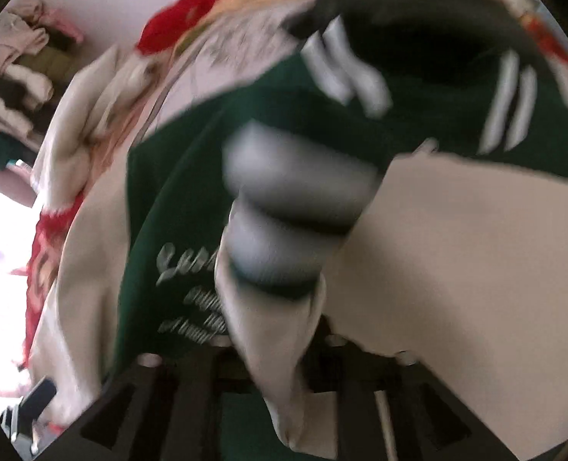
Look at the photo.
| nearer to lens (the spot at pixel <396, 293> / the spot at pixel <278, 363>) | the spot at pixel <278, 363> |
| the spot at pixel <334, 308> depth from viewpoint | 14.3 centimeters |
| distance camera to the spot at pixel <292, 347> | 7.6 centimeters |
| depth order the spot at pixel <383, 232> vs the spot at pixel <300, 315> - farther | the spot at pixel <383, 232> |
| Euclidean the spot at pixel <292, 347>–the spot at pixel <278, 363> | 0.8 centimeters |
| the spot at pixel <286, 351> range from camera | 7.5 centimeters |
| real distance the spot at pixel <300, 315> to the spot at pixel <334, 308> | 7.6 centimeters |
